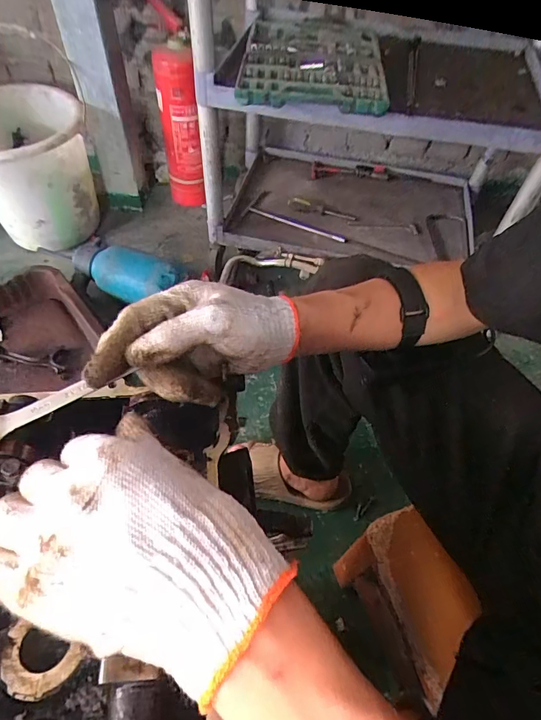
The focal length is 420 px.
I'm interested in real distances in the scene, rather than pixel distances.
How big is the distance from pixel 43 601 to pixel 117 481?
0.051 meters

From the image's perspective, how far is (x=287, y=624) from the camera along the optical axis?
16.3 cm

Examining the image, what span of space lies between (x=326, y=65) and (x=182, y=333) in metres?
0.870

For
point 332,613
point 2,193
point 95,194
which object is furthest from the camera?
point 95,194

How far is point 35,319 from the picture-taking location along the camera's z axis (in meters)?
1.019

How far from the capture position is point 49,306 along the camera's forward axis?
3.365 ft

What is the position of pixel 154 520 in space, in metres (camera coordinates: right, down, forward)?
(-0.047, 0.065, 0.171)

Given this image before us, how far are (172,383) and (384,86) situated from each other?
820 millimetres

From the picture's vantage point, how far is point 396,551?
0.534 metres

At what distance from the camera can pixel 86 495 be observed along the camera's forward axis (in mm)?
171

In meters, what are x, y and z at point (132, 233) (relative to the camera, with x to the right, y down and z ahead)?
(-0.444, -0.408, 1.350)

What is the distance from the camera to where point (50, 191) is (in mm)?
1086

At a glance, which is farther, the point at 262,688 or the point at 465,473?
the point at 465,473

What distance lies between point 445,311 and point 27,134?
1.506 metres

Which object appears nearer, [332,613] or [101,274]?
[332,613]

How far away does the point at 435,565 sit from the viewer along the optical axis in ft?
1.698

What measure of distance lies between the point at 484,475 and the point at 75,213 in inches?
47.70

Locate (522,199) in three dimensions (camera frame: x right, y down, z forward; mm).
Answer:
(511, -326, 853)

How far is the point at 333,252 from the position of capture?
3.638 ft

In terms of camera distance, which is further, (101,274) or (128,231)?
(128,231)

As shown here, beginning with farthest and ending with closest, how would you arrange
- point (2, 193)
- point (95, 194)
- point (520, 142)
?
point (95, 194) > point (2, 193) > point (520, 142)

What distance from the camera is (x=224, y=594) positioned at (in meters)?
0.163

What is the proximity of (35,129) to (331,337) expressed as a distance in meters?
1.430
